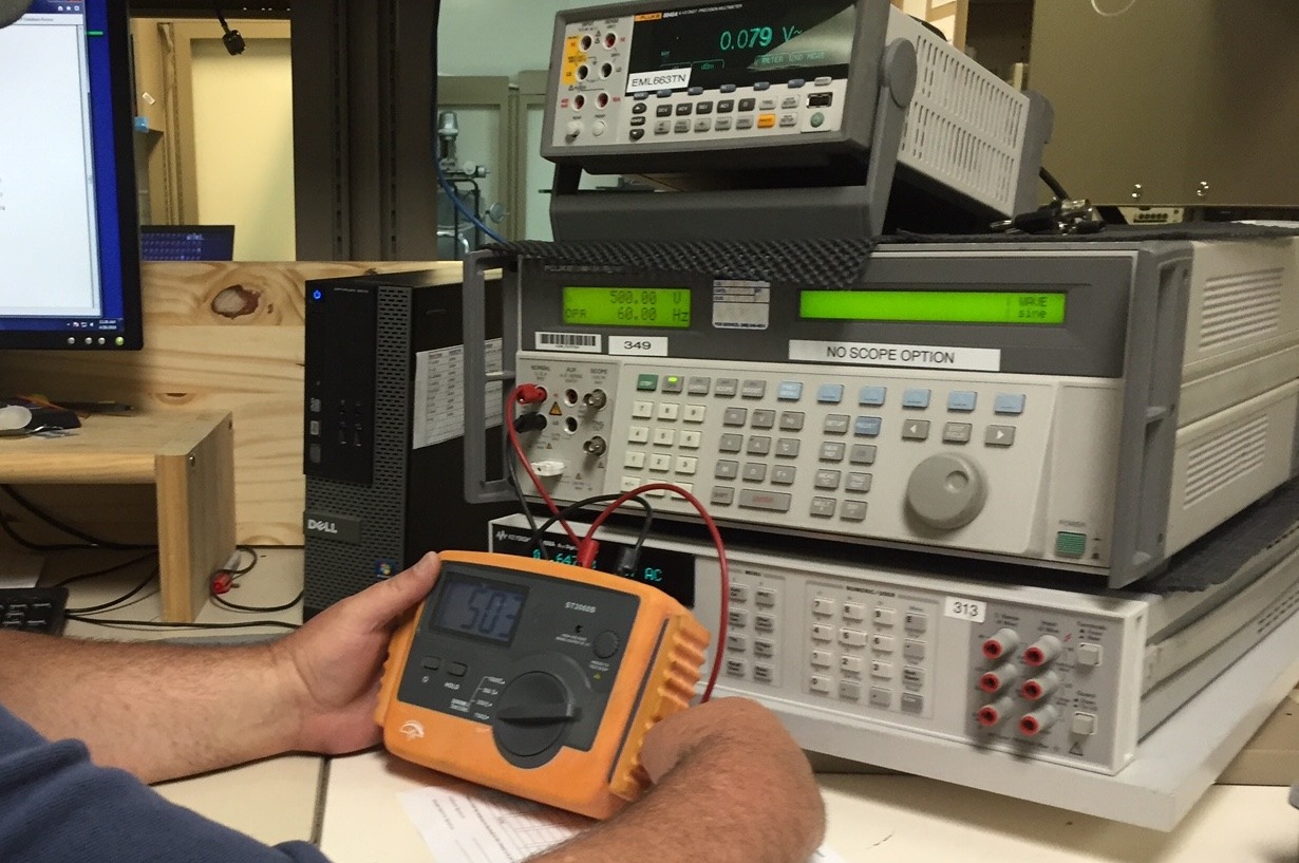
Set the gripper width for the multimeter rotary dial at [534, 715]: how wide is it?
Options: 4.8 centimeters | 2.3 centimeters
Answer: 4.8 centimeters
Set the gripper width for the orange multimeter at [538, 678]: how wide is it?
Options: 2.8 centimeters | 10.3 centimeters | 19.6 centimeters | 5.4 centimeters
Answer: 19.6 centimeters
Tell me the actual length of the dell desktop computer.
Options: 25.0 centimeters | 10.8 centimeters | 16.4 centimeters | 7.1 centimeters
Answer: 25.0 centimeters
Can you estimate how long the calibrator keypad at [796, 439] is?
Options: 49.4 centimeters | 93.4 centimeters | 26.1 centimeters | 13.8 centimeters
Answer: 26.1 centimeters
